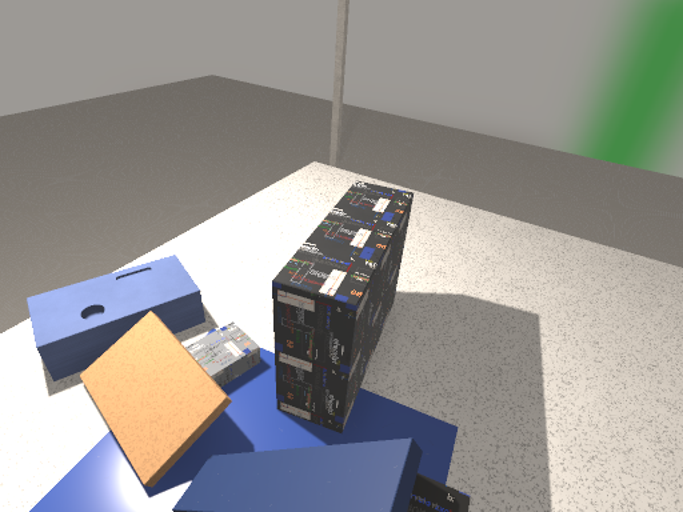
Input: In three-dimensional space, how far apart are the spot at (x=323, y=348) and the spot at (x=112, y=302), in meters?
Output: 0.291 metres
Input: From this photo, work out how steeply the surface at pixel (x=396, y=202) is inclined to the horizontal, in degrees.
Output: 0°
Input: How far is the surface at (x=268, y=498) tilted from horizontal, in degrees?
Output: 41°
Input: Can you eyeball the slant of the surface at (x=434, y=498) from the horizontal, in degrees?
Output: 0°
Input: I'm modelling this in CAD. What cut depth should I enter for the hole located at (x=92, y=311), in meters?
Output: 0.012 metres
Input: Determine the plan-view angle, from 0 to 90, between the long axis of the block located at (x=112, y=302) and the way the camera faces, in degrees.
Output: 50°
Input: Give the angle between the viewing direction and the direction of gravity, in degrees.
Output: 55°
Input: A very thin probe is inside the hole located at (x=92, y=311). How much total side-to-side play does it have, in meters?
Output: 0.025 metres
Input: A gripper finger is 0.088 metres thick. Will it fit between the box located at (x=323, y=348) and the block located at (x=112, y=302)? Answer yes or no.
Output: Yes
